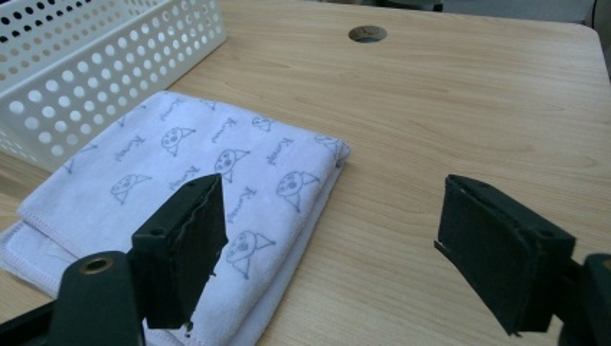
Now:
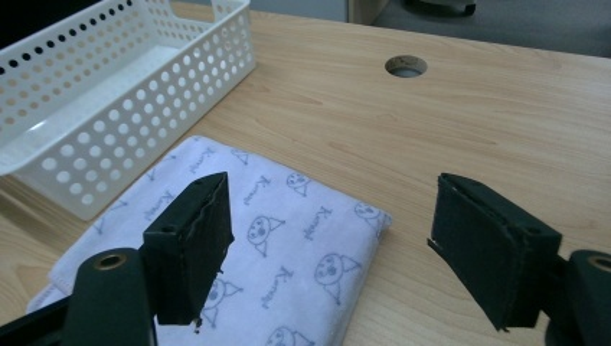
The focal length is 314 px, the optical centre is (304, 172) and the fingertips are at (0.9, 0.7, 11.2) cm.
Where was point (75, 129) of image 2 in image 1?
[42, 74]
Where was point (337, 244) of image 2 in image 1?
[298, 164]
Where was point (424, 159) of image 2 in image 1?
[383, 106]
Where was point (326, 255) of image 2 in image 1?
[287, 174]
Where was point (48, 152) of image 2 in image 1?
[14, 94]
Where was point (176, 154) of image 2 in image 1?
[146, 105]
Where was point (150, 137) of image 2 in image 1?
[121, 95]
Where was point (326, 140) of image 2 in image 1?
[292, 96]
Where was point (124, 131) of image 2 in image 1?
[94, 86]
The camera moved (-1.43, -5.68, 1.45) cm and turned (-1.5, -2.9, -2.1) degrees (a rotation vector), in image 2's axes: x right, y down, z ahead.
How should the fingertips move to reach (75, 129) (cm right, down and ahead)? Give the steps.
Same point in image 1: (42, 74)
Lens distortion: small
With the camera's turn undone = (42, 74) rotated by (1.5, 2.9, 2.1) degrees = (70, 60)
Parallax in y = 60 − 129 = -69 px
Pixels from centre = 60 − 172 = -112 px
Depth = (focal length × move down − pixels from centre × move ahead) / parallax = (314 × (-5.68) − (-112) × 1.45) / (-69) = (-1783.52 − (-162.4)) / (-69) = -1621.12 / (-69) = 23.5 cm
Right of the camera ≈ -17.3 cm
Down from the camera ≈ -3.3 cm
From the fingertips = (right, down, depth) − fingertips = (-17.3, -3.3, 23.5) − (0.9, 0.7, 11.2) = (-18.2, -4.0, 12.3) cm
Between the fingers? no
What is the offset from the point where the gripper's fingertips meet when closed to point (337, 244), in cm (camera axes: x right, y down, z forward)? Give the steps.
Same point in image 1: (298, 164)
Lens distortion: small
With the camera's turn undone = (298, 164) rotated by (1.5, 2.9, 2.1) degrees = (314, 156)
Parallax in y = 156 − 244 = -88 px
Pixels from centre = 156 − 172 = -16 px
Depth = (focal length × move down − pixels from centre × move ahead) / parallax = (314 × (-5.68) − (-16) × 1.45) / (-88) = (-1783.52 − (-23.2)) / (-88) = -1760.32 / (-88) = 20.0 cm
Right of the camera = (x − centre x) × depth / focal length = (337 − 304) × 20.0 / 314 = 2.1 cm
Down from the camera = (y − centre y) × depth / focal length = (244 − 172) × 20.0 / 314 = 4.6 cm
From the fingertips = (right, down, depth) − fingertips = (2.1, 4.6, 20.0) − (0.9, 0.7, 11.2) = (1.2, 3.9, 8.8) cm
Between the fingers? no
